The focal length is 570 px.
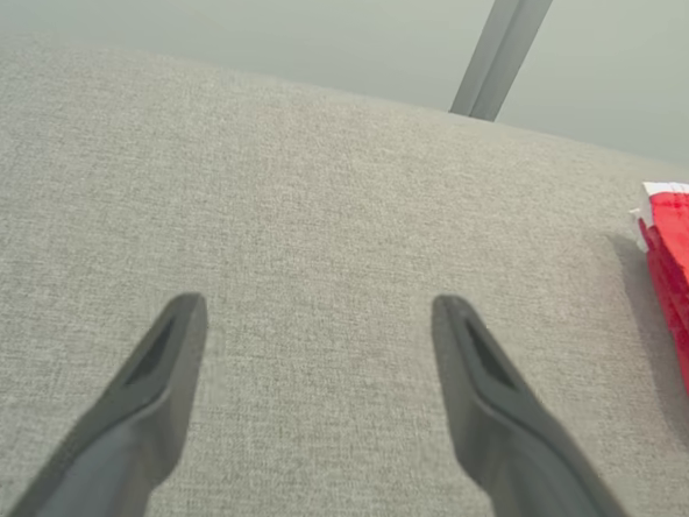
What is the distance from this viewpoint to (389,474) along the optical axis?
0.18m

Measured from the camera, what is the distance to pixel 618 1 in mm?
730

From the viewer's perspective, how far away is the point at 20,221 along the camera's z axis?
22.6 cm

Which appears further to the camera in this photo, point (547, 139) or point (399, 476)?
point (547, 139)

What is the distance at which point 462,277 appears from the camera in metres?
0.27

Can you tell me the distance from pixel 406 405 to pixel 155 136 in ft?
0.65

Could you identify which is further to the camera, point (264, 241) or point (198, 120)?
point (198, 120)

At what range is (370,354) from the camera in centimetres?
22.0

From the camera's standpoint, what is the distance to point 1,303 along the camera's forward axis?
7.62 inches

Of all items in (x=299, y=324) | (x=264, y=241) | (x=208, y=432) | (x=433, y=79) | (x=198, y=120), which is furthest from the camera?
(x=433, y=79)

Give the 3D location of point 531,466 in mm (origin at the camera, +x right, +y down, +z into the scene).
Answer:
(24, 27, 73)

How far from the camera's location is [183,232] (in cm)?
24.5

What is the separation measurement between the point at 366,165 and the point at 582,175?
17.1cm

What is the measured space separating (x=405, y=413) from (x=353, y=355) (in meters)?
0.03

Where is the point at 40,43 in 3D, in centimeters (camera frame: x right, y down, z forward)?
(-20.6, -14.8, 37.4)

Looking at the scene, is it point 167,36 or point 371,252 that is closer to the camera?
point 371,252

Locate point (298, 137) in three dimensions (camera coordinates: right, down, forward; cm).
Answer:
(-2.6, -7.3, 34.1)

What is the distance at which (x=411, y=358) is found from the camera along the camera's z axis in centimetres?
22.4

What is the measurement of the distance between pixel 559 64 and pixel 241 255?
676 millimetres

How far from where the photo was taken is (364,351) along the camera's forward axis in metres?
0.22

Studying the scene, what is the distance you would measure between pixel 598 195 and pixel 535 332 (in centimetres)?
17.0

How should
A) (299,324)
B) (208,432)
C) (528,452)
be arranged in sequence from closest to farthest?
(528,452) → (208,432) → (299,324)

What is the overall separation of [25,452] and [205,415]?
0.180 feet
